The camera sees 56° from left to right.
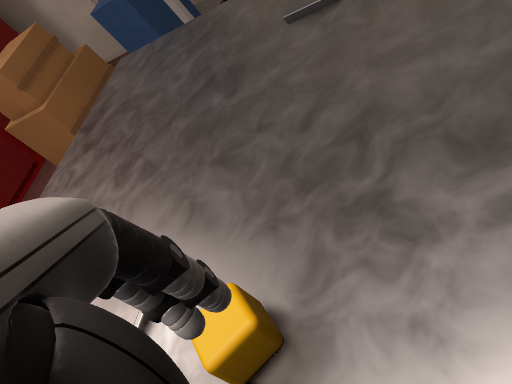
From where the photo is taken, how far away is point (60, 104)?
2.988 metres

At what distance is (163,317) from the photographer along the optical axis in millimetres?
202

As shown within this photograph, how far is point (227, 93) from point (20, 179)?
10.728 feet

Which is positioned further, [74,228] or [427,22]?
[427,22]

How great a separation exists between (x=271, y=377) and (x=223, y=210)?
0.223 metres

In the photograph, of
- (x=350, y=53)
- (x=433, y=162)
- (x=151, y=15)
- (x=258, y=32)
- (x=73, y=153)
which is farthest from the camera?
(x=151, y=15)

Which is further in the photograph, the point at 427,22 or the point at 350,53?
the point at 350,53

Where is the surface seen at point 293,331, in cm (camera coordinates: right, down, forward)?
(3.2, 11.9, 40.9)

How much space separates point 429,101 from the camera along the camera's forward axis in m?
0.466

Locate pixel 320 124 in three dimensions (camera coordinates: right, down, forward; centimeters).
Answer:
(7.4, -7.7, 55.0)

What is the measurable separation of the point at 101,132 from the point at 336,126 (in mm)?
600

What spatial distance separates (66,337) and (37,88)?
3.214 meters

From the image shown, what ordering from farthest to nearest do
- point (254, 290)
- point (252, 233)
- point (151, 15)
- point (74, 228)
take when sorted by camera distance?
point (151, 15) > point (252, 233) > point (254, 290) > point (74, 228)

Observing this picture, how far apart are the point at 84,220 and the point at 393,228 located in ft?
1.086

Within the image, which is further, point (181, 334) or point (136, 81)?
point (136, 81)

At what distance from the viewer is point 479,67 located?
1.482ft

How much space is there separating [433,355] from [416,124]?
0.729 feet

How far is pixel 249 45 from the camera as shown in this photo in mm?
784

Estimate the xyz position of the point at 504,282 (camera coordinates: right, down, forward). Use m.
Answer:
(0.169, 0.061, 0.326)

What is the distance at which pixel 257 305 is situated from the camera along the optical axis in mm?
419

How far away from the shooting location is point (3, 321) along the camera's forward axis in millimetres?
72

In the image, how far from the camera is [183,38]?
3.268 feet

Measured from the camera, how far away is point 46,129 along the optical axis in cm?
307.5
